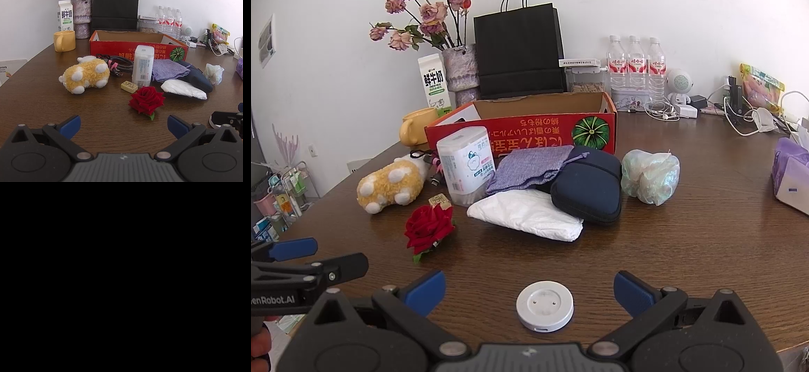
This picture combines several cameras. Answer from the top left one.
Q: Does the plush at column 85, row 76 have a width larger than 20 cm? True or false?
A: False
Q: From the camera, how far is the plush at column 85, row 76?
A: Approximately 10.2 in.
